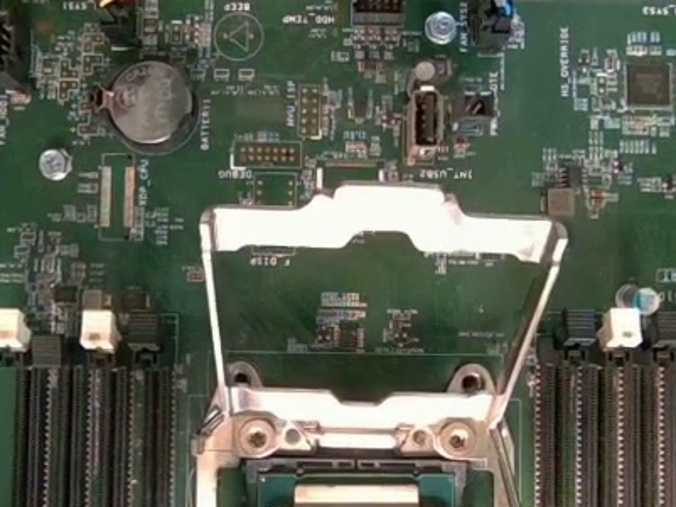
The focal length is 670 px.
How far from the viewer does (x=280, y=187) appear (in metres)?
0.164

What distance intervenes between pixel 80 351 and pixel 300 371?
0.053m

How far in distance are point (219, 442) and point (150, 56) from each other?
96mm

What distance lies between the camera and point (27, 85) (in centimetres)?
16.4

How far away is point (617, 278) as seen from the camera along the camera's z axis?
16.5cm

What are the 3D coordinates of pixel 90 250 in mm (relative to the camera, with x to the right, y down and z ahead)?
(-61, -1, 161)

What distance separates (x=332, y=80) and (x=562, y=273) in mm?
74

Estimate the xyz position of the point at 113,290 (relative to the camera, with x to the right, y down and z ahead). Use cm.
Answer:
(-5.5, 0.9, 16.0)

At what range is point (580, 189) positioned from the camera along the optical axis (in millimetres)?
166

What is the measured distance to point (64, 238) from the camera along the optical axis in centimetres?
16.1

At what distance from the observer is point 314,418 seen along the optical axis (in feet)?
0.496

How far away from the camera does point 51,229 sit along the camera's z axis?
161 mm

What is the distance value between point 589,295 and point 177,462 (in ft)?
0.352

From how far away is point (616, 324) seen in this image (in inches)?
5.74

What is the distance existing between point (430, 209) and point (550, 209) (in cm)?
3.0

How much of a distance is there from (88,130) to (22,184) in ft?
0.069

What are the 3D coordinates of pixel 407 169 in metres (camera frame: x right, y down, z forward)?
(0.017, -0.021, 0.165)

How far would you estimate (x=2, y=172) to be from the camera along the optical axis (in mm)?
162
